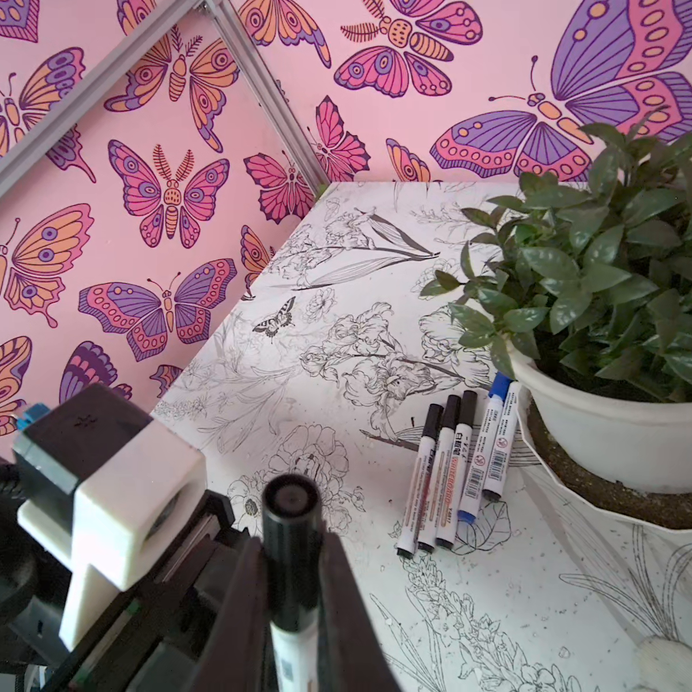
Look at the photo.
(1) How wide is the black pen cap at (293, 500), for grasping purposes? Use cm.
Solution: approx. 1.2 centimeters
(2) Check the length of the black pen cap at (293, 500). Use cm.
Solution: approx. 3.5 centimeters
